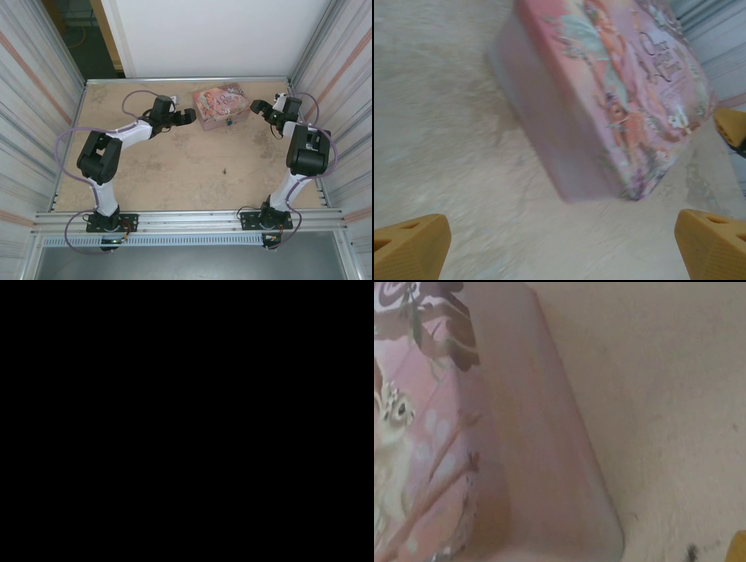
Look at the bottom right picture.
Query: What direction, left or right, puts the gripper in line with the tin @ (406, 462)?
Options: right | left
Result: left
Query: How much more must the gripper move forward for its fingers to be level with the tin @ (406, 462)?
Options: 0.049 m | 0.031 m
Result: 0.049 m
